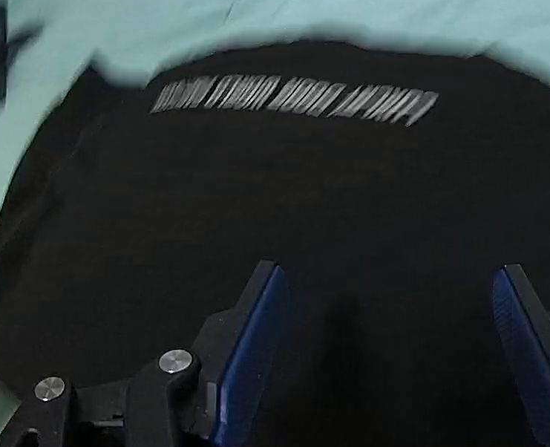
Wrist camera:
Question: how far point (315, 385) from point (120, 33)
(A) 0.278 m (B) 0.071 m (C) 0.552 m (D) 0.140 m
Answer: (C) 0.552 m

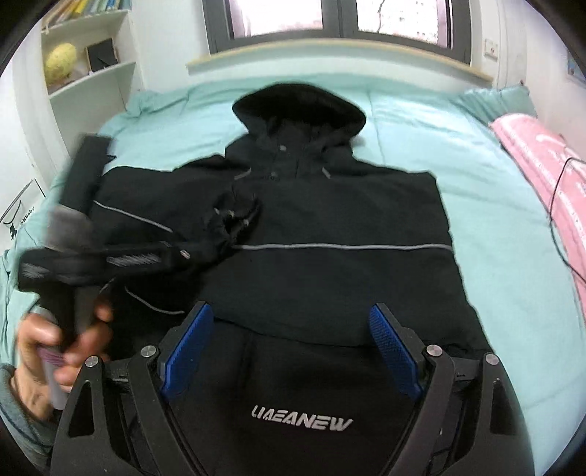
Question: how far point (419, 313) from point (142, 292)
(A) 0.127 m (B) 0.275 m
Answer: (B) 0.275 m

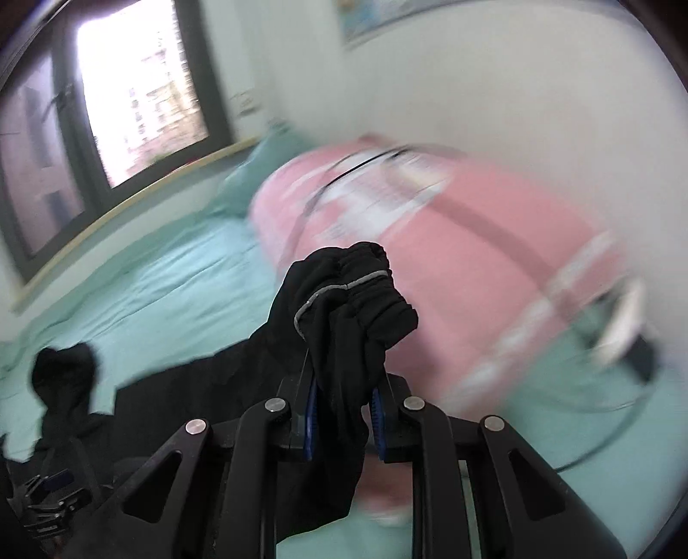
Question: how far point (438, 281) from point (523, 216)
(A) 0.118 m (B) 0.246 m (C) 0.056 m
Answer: (A) 0.118 m

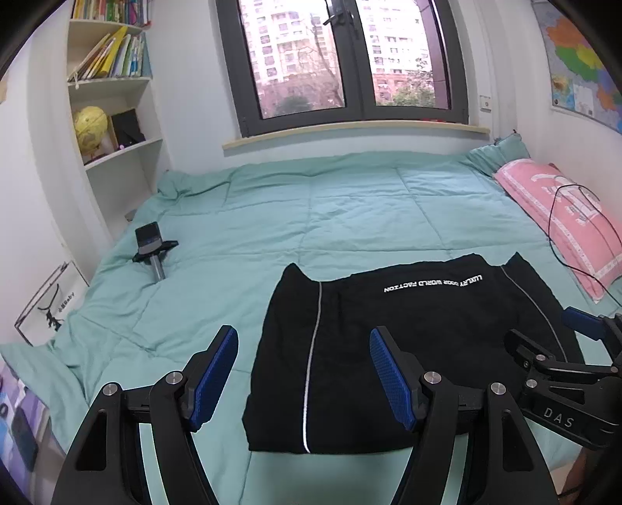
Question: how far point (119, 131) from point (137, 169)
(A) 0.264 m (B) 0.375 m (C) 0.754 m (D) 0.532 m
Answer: (A) 0.264 m

